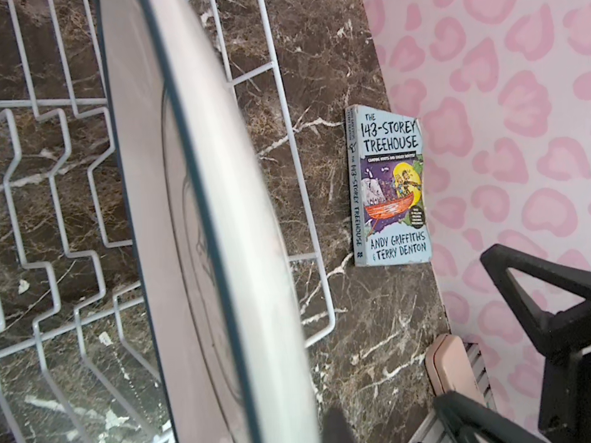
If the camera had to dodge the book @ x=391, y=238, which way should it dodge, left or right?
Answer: left
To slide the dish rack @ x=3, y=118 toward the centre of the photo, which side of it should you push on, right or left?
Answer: left
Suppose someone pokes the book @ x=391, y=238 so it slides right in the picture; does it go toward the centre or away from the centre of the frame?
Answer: away from the centre
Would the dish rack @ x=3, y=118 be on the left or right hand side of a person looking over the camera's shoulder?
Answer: left
